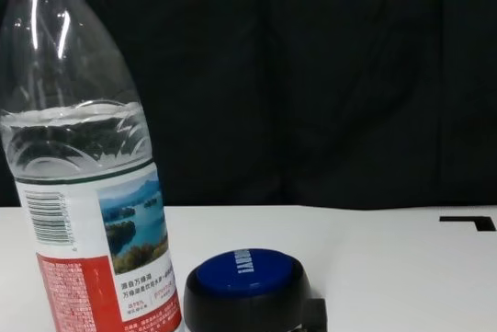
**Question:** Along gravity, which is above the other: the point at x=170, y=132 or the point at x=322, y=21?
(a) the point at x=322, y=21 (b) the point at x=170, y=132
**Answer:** a

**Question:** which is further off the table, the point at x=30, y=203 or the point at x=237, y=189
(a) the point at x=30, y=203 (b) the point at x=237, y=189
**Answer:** a

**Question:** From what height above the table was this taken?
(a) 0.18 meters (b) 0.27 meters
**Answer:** a

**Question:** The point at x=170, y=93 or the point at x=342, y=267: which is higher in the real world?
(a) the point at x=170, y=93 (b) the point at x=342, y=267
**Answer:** a

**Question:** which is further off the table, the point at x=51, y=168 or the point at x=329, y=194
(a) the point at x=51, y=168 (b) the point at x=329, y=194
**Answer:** a

